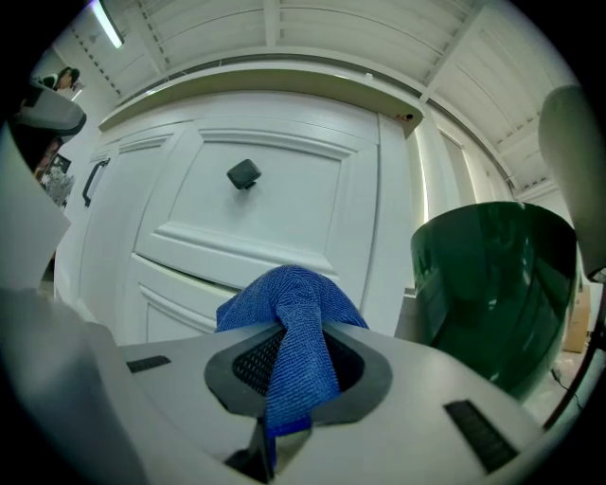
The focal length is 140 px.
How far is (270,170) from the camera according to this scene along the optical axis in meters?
0.152

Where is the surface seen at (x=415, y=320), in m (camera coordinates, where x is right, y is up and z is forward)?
(0.583, -0.377, 0.569)

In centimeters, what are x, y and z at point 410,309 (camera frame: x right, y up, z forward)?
(54.7, -31.2, 58.1)

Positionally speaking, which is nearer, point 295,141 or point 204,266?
point 204,266

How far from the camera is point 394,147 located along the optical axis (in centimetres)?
16.6

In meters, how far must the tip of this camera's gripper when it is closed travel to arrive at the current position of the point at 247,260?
0.066

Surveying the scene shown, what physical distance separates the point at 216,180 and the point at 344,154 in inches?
6.31

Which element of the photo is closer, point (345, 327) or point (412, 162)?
point (345, 327)

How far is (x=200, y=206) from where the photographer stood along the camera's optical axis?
0.142 metres

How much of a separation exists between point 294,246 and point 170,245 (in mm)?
141

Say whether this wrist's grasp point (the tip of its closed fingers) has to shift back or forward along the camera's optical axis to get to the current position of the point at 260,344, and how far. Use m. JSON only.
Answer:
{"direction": "back", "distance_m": 0.035}

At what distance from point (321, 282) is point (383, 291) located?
0.258 feet

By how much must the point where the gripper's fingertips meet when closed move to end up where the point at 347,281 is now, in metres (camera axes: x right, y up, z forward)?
(0.052, 0.018, 0.031)

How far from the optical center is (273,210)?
14.7cm

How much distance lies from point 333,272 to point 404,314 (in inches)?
28.35

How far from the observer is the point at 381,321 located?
132 millimetres

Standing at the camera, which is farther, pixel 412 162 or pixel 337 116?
pixel 412 162

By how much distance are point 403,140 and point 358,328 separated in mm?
277

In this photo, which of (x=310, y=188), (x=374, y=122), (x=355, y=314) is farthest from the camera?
(x=374, y=122)

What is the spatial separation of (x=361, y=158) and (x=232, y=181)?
0.157 m

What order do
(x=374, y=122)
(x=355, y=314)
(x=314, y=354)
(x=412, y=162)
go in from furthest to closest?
(x=412, y=162), (x=374, y=122), (x=355, y=314), (x=314, y=354)

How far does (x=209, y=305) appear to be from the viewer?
0.122 meters

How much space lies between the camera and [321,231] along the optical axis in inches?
5.77

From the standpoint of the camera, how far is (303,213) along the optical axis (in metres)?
0.148

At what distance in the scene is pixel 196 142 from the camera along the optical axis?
0.148 metres

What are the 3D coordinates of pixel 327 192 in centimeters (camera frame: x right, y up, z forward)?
(2.9, 6.1, 15.3)

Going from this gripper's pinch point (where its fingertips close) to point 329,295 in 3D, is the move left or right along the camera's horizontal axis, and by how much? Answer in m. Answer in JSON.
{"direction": "right", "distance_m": 0.029}
